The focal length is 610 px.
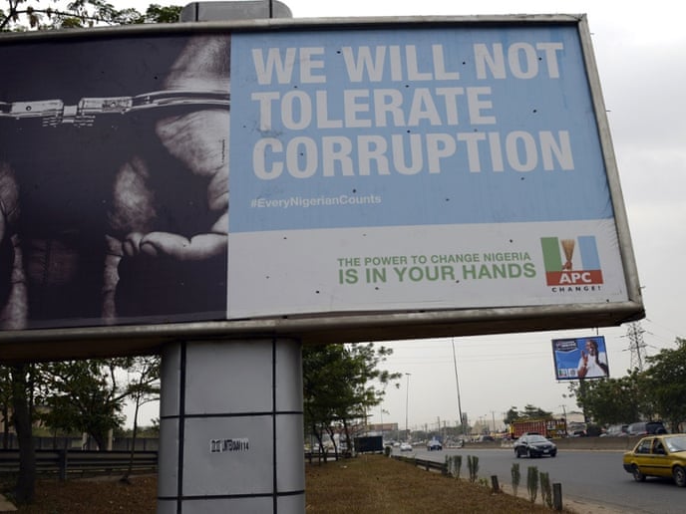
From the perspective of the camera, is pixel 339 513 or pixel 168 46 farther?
pixel 339 513

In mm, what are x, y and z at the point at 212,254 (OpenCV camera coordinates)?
(-1000, -19, 4690)

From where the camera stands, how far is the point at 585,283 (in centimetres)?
464

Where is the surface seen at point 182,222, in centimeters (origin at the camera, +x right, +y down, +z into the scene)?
(-126, -27, 479)

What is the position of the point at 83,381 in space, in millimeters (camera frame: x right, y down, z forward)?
(-4906, 2345, 11549)

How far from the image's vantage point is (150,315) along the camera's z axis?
4.54m

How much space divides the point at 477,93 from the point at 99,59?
11.1ft

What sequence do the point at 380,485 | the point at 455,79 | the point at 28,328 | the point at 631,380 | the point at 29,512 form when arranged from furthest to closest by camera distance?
the point at 631,380
the point at 380,485
the point at 29,512
the point at 455,79
the point at 28,328

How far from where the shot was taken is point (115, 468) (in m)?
19.9

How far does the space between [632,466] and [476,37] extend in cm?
1527

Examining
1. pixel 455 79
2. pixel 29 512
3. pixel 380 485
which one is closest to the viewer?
pixel 455 79

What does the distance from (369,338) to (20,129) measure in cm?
343

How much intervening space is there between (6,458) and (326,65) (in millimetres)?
14408

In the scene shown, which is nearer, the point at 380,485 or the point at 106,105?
the point at 106,105

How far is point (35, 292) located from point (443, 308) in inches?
121

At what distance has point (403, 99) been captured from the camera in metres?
5.36

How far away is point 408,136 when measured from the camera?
519 centimetres

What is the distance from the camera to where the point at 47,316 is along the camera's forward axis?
4.55 meters

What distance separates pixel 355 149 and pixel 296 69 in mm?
1001

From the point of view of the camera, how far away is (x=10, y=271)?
468 centimetres

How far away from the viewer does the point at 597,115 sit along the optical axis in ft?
17.3

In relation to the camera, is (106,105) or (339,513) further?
(339,513)

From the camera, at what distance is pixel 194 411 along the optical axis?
4.32 m
